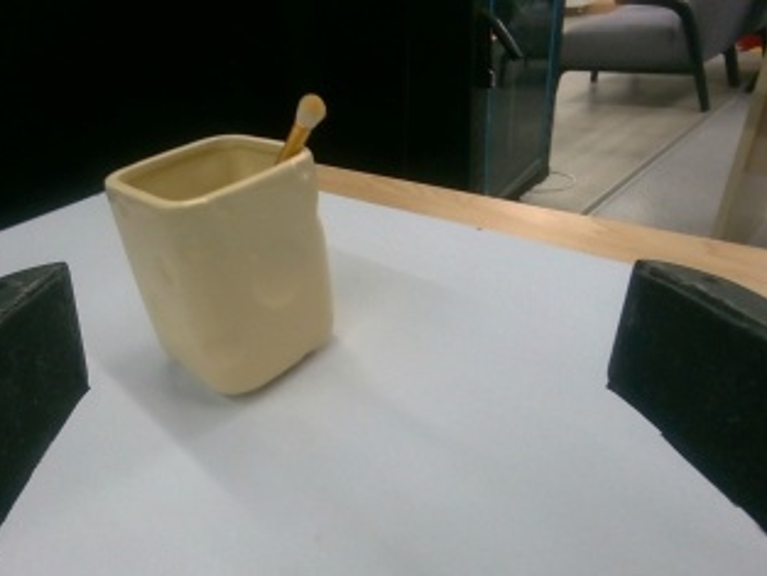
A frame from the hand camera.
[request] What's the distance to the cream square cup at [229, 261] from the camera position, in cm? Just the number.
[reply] 23.4
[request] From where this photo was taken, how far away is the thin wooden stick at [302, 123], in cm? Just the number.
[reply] 25.4
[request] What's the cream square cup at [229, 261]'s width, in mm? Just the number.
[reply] 98
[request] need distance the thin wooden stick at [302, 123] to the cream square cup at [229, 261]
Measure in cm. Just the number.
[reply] 7.7
